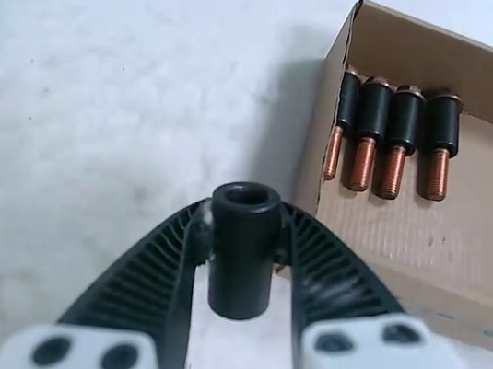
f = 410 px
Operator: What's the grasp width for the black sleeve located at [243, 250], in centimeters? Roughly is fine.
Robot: about 2 cm
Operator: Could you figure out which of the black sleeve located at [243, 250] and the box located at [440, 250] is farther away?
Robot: the box
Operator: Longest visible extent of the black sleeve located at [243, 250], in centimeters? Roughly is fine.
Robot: about 4 cm
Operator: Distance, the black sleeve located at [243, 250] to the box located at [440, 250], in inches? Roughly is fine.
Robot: about 5 in
